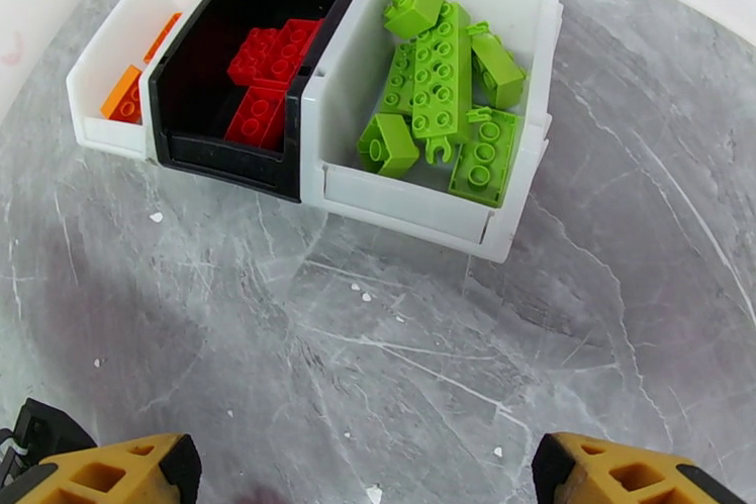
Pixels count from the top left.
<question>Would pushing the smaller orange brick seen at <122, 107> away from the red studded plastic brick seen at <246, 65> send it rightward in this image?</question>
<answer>no</answer>
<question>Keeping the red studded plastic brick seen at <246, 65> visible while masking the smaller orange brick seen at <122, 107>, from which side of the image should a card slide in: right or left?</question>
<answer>left</answer>
